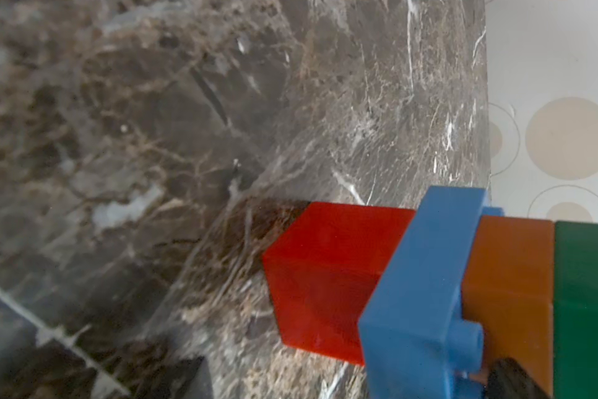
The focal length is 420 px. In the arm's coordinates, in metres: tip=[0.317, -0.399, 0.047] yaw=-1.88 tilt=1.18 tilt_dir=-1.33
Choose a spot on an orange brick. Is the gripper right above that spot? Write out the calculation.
Orange brick: pixel (513, 282)
Going straight down, the gripper lands at: (344, 380)
Error right in the picture ≈ 0.015 m
Error up in the picture ≈ 0.021 m
Picture right, in the arm's axes = (cos(yaw), sin(yaw)) = (cos(-1.88), sin(-1.88)) = (-0.304, -0.953)
Picture up, in the arm's axes = (-sin(yaw), cos(yaw)) = (0.953, -0.304)
Move = error right × picture right + error up × picture up = 0.015 × (-0.304, -0.953) + 0.021 × (0.953, -0.304) = (0.015, -0.021) m
New position = tip + move = (0.317, -0.399) + (0.015, -0.021) = (0.332, -0.420) m
Length of the move = √(0.015² + (-0.021)²) = 0.026 m
Lined up (within 0.02 m)? 0.026 ≥ 0.02, so no
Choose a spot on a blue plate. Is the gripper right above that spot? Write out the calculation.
Blue plate: pixel (418, 320)
Going straight down, the gripper lands at: (344, 380)
Error right in the picture ≈ 0.000 m
Error up in the picture ≈ 0.016 m
Picture right, in the arm's axes = (cos(yaw), sin(yaw)) = (cos(-1.88), sin(-1.88)) = (-0.304, -0.953)
Picture up, in the arm's axes = (-sin(yaw), cos(yaw)) = (0.953, -0.304)
Move = error right × picture right + error up × picture up = 0.000 × (-0.304, -0.953) + 0.016 × (0.953, -0.304) = (0.015, -0.005) m
New position = tip + move = (0.317, -0.399) + (0.015, -0.005) = (0.332, -0.404) m
Length of the move = √(0.015² + (-0.005)²) = 0.016 m
Lined up (within 0.02 m)? 0.016 < 0.02, so yes
